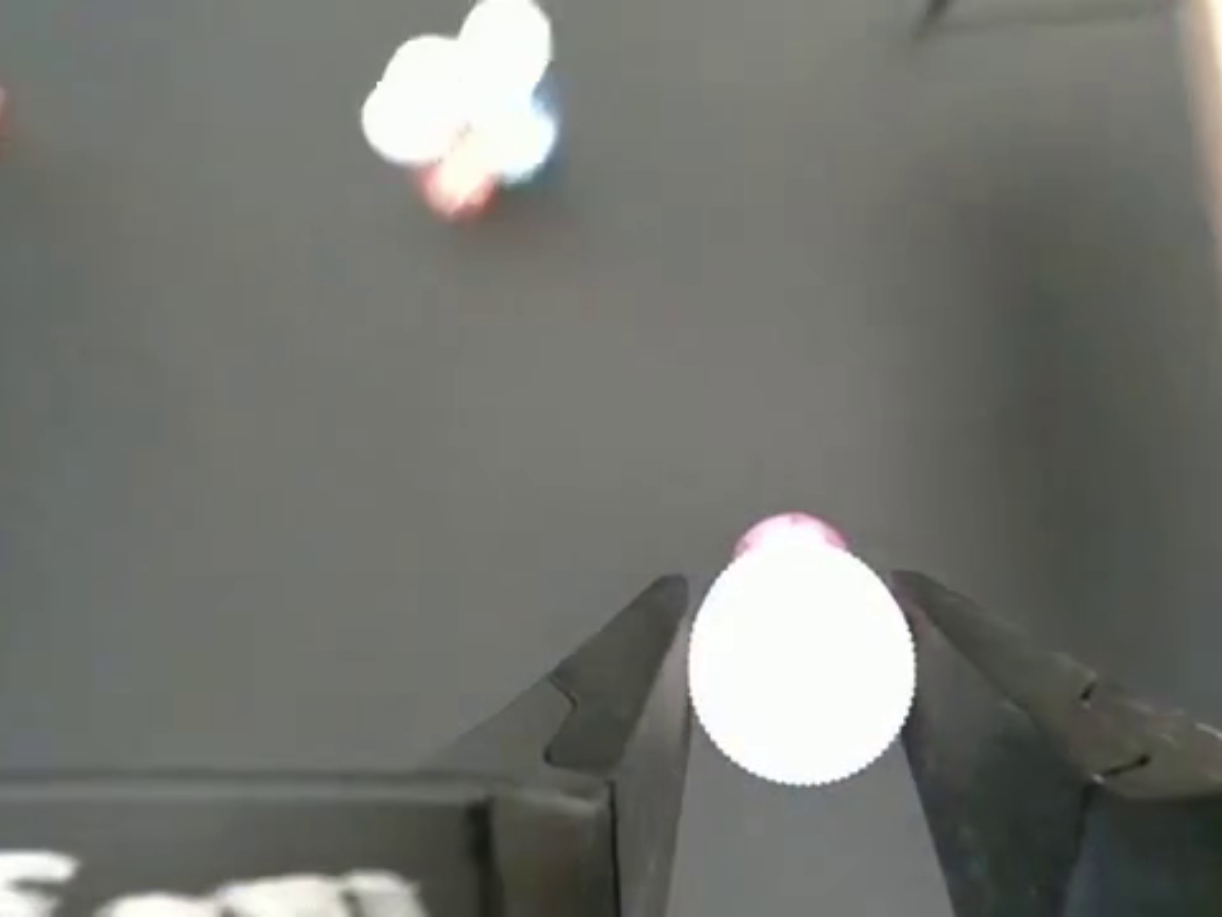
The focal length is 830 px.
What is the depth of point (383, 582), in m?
0.30
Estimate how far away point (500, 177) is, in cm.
30.5
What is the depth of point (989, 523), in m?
0.32
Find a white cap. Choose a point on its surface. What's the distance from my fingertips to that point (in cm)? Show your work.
Where the fingertips would meet: pixel (786, 603), depth ≈ 10.9 cm
White cap: pixel (800, 661), depth ≈ 9.5 cm
Ahead = object depth - fingertip depth = 9.5 - 10.9 = -1.4 cm
Right of the fingertips ≈ 0.0 cm
Down from the fingertips ≈ 0.4 cm
Straight-line distance = sqrt(ahead^2 + right^2 + down^2) = sqrt((-1.4)^2 + 0.0^2 + 0.4^2) = 1.5 cm
